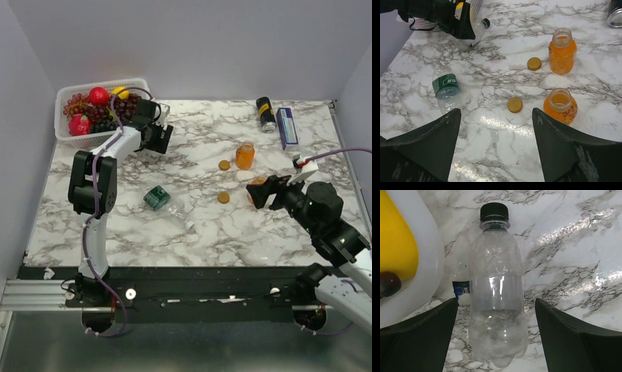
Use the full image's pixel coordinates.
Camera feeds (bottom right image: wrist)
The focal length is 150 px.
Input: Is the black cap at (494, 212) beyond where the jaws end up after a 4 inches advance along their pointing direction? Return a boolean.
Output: False
